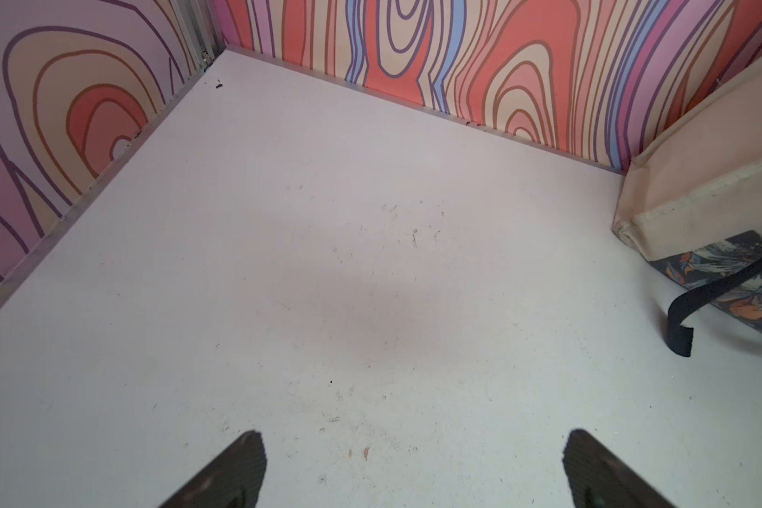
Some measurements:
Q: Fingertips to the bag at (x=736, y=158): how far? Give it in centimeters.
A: 41.7 cm
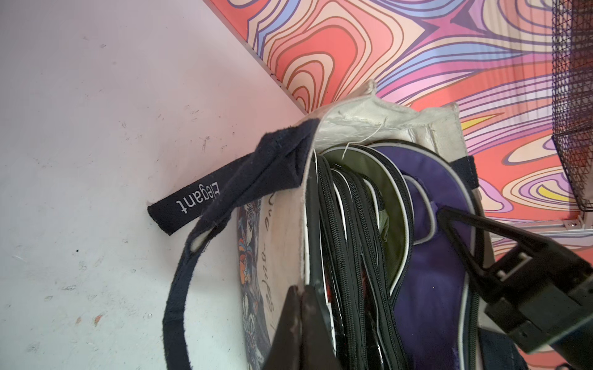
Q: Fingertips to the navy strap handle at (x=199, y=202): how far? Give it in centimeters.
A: 17.9 cm
